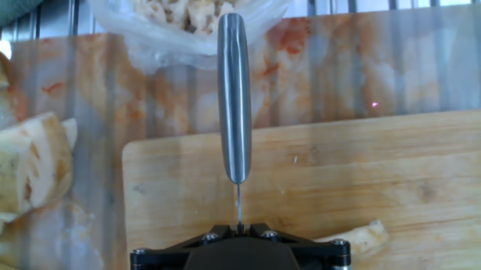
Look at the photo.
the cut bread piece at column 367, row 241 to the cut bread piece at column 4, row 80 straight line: 37.1cm.
